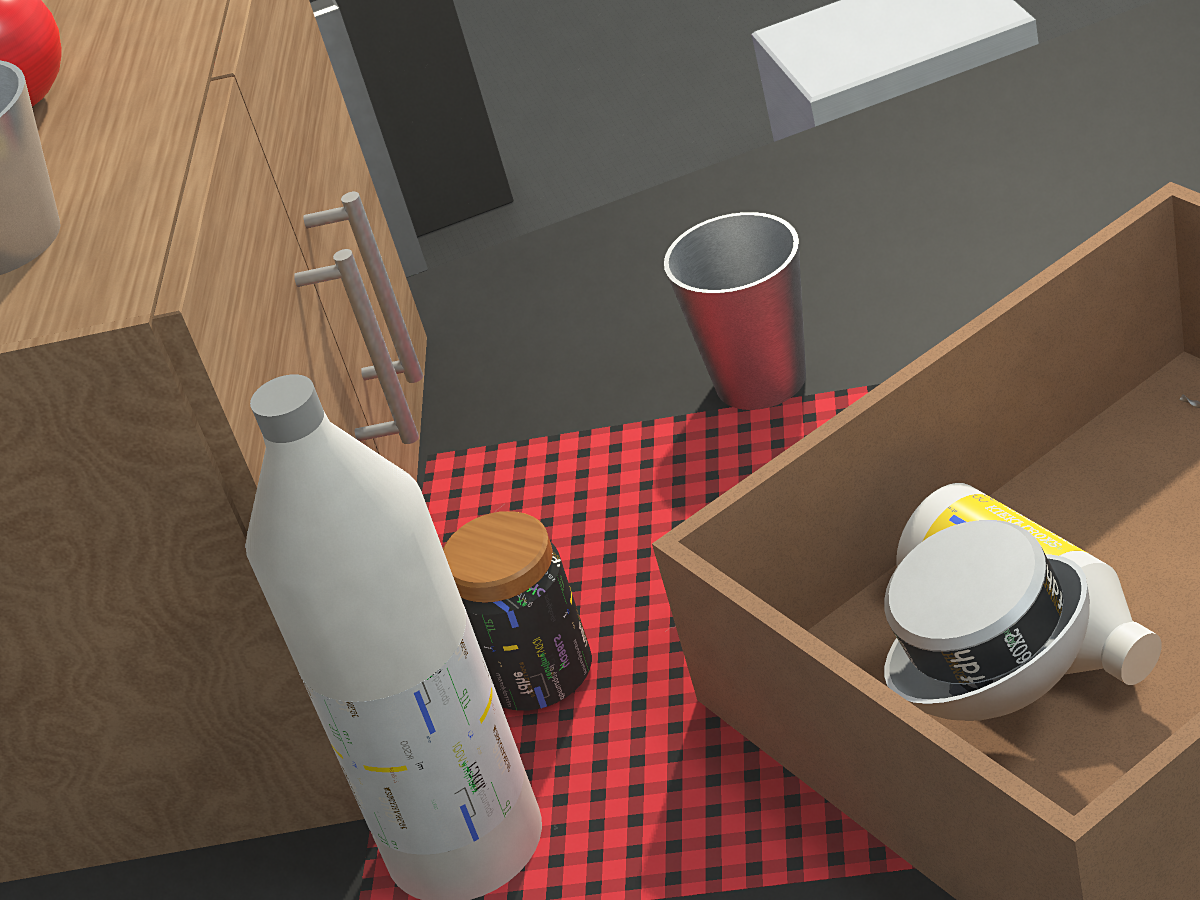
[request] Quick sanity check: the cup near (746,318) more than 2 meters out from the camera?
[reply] No
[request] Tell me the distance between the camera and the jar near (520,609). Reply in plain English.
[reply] In camera coordinates, the jar near (520,609) has a depth of 1.184 meters.
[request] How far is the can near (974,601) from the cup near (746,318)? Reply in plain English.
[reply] Measured in 3D, the distance from the can near (974,601) to the cup near (746,318) is 0.332 meters.
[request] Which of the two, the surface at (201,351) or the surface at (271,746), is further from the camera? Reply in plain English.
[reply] Of the surface at (201,351) and the surface at (271,746), the more distant from the viewpoint is the surface at (271,746).
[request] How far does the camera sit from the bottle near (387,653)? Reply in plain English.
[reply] Relative to the camera, the bottle near (387,653) sits at a depth of 1.030 meters.
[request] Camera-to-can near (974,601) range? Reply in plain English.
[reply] The depth of the can near (974,601) is 1.067 meters.
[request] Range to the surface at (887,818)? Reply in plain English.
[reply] The depth of the surface at (887,818) is 1.084 meters.
